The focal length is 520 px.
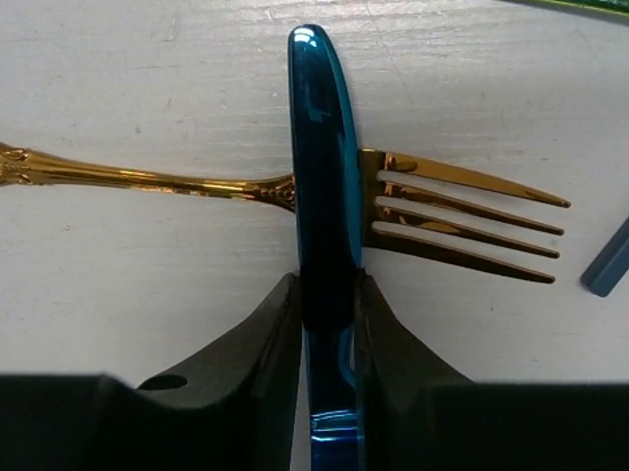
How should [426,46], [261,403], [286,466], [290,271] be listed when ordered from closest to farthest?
[261,403]
[286,466]
[426,46]
[290,271]

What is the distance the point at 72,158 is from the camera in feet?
0.488

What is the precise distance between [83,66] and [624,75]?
5.52 inches

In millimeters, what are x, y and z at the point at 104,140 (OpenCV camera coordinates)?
(-57, -26, 146)

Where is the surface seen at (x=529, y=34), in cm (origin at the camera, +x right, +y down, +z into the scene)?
(5.4, -5.0, 12.6)

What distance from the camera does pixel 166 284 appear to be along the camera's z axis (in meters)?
0.157

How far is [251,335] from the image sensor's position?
9.9 centimetres

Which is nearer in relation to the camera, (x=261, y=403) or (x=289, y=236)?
(x=261, y=403)

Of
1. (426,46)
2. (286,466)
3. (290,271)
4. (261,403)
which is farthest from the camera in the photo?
(290,271)

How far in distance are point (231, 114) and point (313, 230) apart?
0.038m

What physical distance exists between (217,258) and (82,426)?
12.0 centimetres

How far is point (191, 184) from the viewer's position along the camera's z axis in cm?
14.7

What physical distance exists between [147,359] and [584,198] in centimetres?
13.6

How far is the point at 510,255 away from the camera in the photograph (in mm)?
142

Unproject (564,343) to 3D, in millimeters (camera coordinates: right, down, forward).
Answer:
(73, 32, 147)

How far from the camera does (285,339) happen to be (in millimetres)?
101

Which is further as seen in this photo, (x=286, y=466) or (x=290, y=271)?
(x=290, y=271)

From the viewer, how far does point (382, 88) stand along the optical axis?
0.134 m

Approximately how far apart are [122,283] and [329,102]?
8.1cm

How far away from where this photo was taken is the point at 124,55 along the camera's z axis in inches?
5.48

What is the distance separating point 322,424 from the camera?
154 mm

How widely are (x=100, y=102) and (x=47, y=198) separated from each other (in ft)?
0.107

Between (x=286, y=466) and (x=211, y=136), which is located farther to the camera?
(x=211, y=136)
